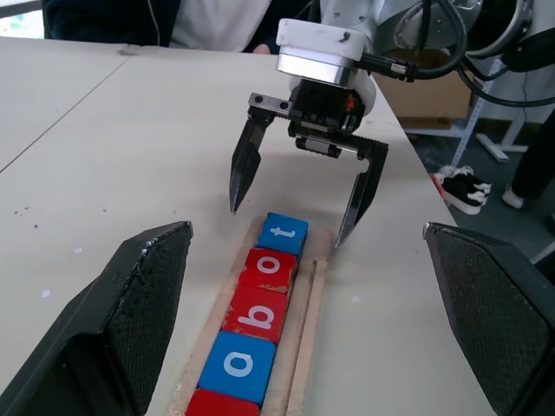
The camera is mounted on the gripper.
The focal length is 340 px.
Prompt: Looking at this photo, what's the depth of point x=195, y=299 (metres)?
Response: 0.202 metres.

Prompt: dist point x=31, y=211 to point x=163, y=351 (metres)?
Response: 0.226 metres.

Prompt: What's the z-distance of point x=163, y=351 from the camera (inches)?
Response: 3.1 inches.

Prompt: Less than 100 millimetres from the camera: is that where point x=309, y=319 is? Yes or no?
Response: No.

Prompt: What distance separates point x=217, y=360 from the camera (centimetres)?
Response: 16.8 centimetres.

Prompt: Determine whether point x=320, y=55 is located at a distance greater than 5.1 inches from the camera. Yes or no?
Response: Yes.

